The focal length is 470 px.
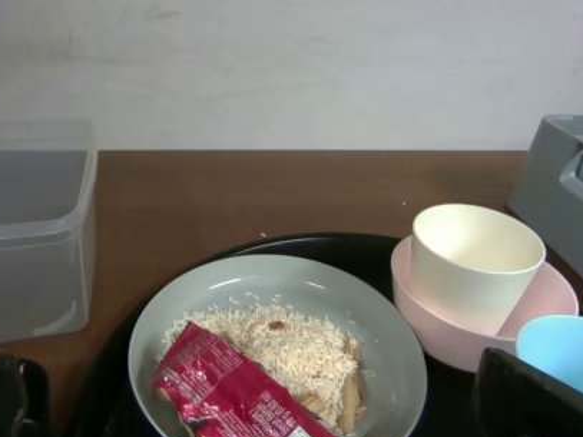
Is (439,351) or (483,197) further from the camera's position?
(483,197)

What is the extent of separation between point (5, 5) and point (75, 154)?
23.5 cm

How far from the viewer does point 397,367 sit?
308mm

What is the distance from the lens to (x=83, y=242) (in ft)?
0.929

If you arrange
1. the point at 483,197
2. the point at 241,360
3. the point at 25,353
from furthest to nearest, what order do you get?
1. the point at 483,197
2. the point at 25,353
3. the point at 241,360

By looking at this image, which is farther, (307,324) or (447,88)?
(447,88)

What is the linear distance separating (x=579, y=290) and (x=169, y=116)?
1.557ft

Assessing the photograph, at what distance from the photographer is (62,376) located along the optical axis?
0.289 m

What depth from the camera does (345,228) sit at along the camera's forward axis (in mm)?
472

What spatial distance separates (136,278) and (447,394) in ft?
0.810

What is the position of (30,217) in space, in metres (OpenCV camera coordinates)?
(-0.251, -0.001, 0.427)

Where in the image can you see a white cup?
(477, 257)

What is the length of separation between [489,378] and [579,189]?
0.414 meters

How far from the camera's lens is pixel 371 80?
60.6 centimetres

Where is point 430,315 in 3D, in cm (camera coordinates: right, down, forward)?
(8.6, 6.1, 30.0)

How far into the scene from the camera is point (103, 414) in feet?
0.850

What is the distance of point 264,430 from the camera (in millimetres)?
223

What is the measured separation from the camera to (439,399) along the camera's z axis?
0.301m
